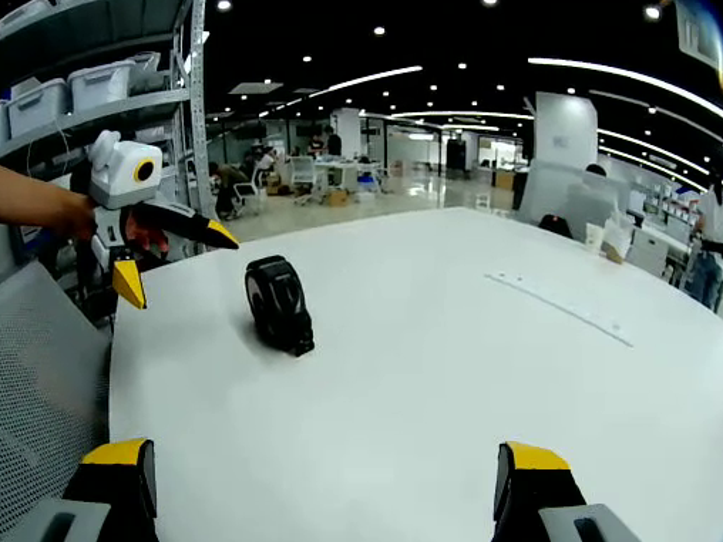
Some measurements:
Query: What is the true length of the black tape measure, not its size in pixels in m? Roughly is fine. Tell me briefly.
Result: The overall length of the black tape measure works out to 0.10 meters.
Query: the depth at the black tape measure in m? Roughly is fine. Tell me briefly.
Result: From the viewpoint of this photo, the black tape measure is 0.30 meters away.
